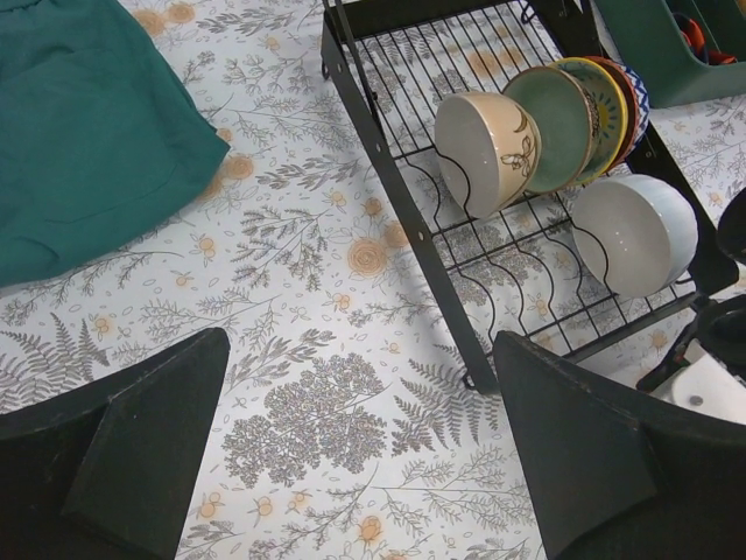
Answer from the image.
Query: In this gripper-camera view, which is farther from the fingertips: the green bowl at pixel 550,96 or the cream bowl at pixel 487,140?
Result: green bowl
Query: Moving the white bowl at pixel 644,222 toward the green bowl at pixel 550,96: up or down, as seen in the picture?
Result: up
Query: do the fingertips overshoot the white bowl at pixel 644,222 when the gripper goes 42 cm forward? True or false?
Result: True.
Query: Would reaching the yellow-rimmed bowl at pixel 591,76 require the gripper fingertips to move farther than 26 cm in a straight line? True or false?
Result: True.
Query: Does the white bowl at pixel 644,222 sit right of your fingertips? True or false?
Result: True.
